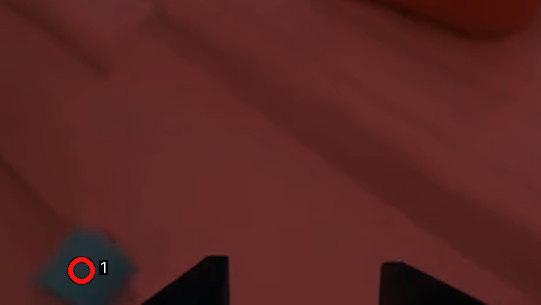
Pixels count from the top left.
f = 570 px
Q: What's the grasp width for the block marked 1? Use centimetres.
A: 4 cm
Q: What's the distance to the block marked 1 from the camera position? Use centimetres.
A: 24 cm
